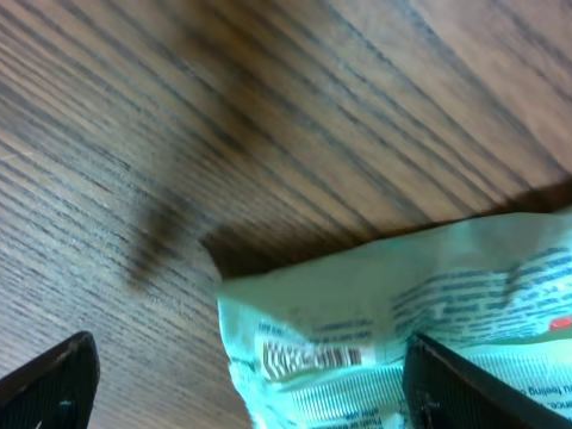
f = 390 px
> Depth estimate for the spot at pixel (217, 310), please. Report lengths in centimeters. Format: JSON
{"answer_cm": 11.2}
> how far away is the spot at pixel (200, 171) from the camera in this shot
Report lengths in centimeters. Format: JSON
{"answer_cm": 9.5}
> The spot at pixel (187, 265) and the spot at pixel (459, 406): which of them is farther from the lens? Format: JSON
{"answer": "spot at pixel (187, 265)"}
